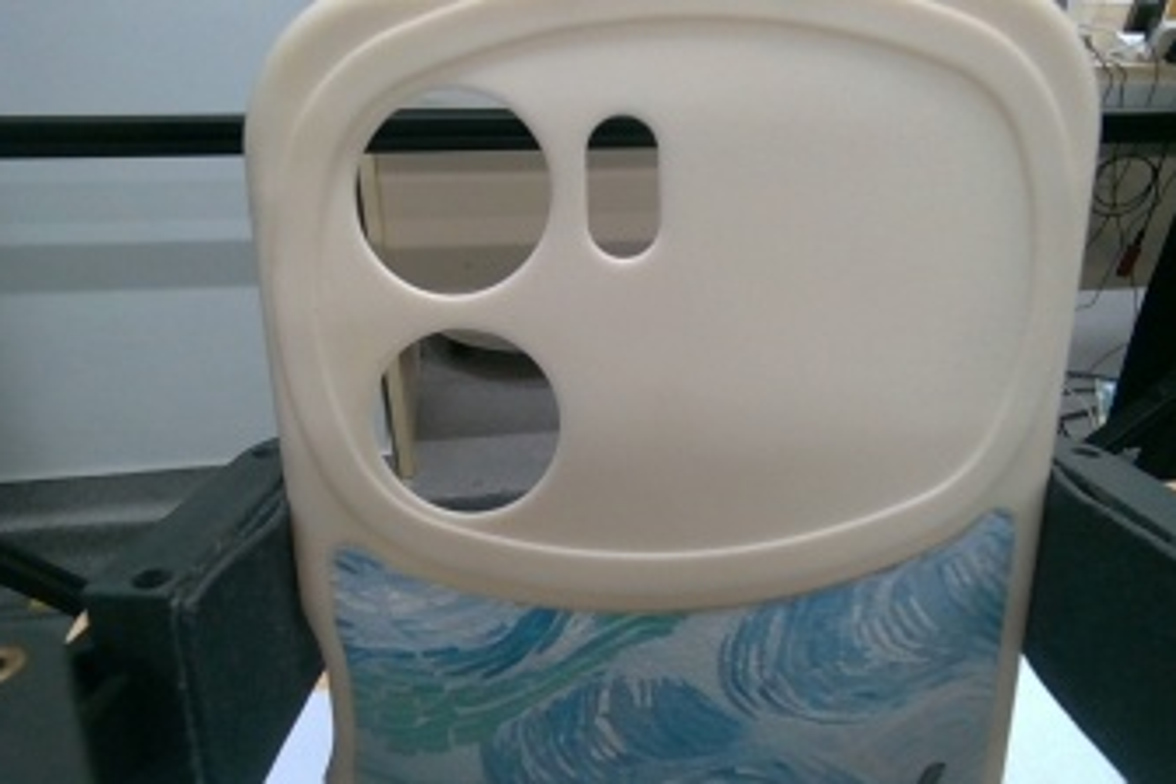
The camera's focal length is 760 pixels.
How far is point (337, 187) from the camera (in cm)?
6.8
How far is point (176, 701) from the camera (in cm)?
6.5
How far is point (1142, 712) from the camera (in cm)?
7.3
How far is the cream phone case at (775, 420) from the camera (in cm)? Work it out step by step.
True span ≈ 7.7 cm
Edge pixels: (278, 420), (1055, 420)
Span in pixels = 1055 − 278 = 777 px
Distance = focal length × true span ÷ span in pixels = 760 × 7.7 ÷ 777 = 7.5 cm
